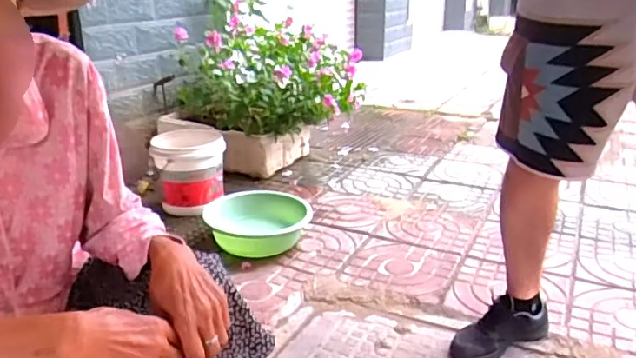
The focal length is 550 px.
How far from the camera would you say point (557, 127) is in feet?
3.134

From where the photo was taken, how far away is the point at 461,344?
1.215 meters

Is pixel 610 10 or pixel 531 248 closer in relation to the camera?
pixel 610 10

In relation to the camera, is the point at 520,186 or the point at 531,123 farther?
the point at 520,186

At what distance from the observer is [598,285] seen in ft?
4.712

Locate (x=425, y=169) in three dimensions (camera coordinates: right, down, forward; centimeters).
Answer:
(44.3, -3.8, 227.8)

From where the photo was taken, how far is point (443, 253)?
5.366 feet

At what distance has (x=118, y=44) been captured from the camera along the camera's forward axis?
90.35 inches

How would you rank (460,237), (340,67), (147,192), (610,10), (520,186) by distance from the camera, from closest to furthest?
(610,10), (520,186), (460,237), (147,192), (340,67)

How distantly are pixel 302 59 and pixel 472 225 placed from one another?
935 mm

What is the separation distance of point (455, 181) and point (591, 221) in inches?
20.32

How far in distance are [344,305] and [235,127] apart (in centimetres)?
112.0

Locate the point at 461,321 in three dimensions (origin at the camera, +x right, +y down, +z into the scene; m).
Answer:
(0.346, 0.341, 1.327)

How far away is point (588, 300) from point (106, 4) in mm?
2011

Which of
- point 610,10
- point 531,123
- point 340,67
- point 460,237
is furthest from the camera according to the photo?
point 340,67

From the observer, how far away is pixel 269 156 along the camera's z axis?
2.273 metres

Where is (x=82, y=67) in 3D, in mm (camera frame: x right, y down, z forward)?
(-324, -154, 762)

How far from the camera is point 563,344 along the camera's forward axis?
1.217 meters

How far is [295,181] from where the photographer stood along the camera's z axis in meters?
2.209

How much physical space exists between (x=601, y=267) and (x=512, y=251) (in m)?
0.484

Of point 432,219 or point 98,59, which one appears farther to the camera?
point 98,59

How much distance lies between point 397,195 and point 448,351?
0.859 meters

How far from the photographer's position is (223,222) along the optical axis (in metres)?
1.668
